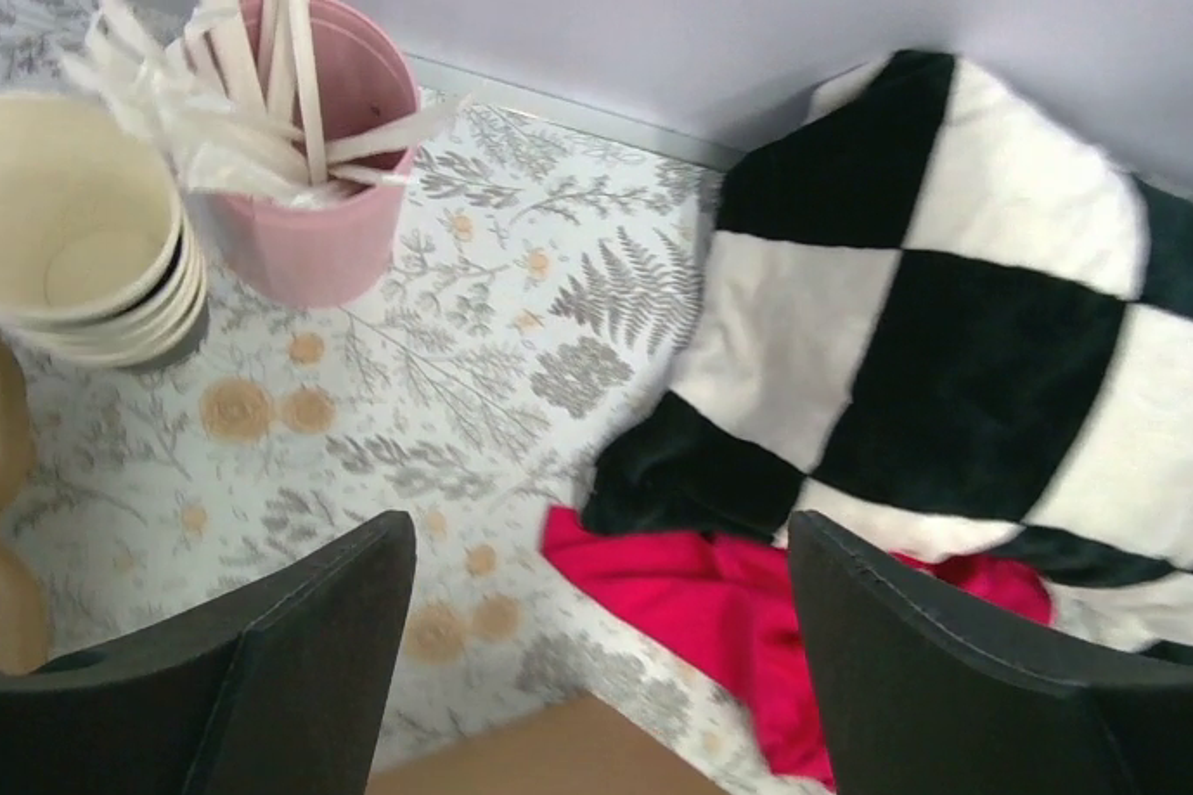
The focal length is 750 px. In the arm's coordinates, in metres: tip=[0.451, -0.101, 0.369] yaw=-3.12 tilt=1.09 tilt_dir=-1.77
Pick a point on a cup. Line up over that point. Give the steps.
Cup: pixel (307, 255)
Spot straight below the gripper: (397, 541)
Offset right in the image ≈ -0.063 m
Offset up in the image ≈ 0.141 m
Image right, in the arm's axes = (cos(yaw), sin(yaw)) = (cos(-3.12), sin(-3.12)) = (-1.000, -0.022)
Image up, in the arm's axes = (-sin(yaw), cos(yaw)) = (0.022, -1.000)
Move = offset right × image right + offset up × image up = -0.063 × (-1.000, -0.022) + 0.141 × (0.022, -1.000) = (0.066, -0.140) m
Target = tip + move = (0.451, -0.101) + (0.066, -0.140) = (0.517, -0.241) m
Length of the move = √(0.066² + (-0.140)²) = 0.155 m
Lined up before moving (within 0.02 m)? 0.155 ≥ 0.02, so no
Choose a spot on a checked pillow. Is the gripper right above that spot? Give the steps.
Checked pillow: pixel (1012, 368)
Spot straight below the gripper: (397, 541)
Offset right in the image ≈ 0.327 m
Offset up in the image ≈ 0.100 m
Image right, in the arm's axes = (cos(yaw), sin(yaw)) = (cos(-3.12), sin(-3.12)) = (-1.000, -0.022)
Image up, in the arm's axes = (-sin(yaw), cos(yaw)) = (0.022, -1.000)
Move = offset right × image right + offset up × image up = 0.327 × (-1.000, -0.022) + 0.100 × (0.022, -1.000) = (-0.325, -0.107) m
Target = tip + move = (0.451, -0.101) + (-0.325, -0.107) = (0.126, -0.208) m
Length of the move = √((-0.325)² + (-0.107)²) = 0.342 m
Lined up (within 0.02 m)? 0.342 ≥ 0.02, so no
